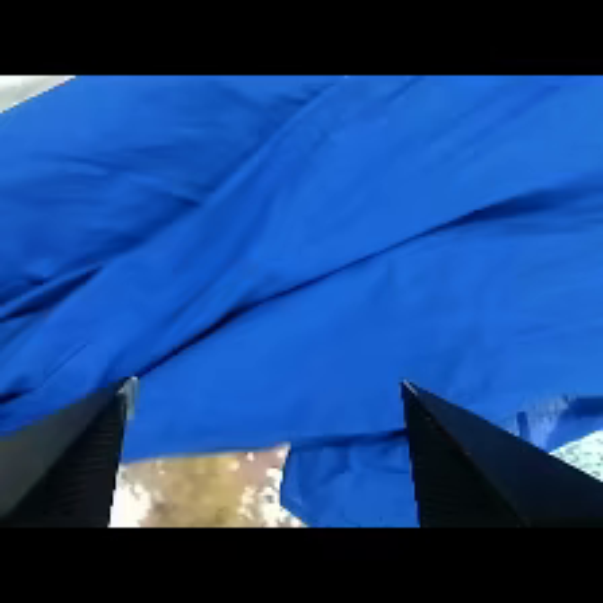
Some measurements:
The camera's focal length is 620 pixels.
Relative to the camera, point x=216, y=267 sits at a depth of 16.6 inches.
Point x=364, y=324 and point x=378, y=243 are 2.1 inches apart.
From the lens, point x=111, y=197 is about 17.1 inches away.
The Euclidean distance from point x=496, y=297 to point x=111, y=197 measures 10.6 inches.
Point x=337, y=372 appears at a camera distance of 15.9 inches.
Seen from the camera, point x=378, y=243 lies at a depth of 16.0 inches.
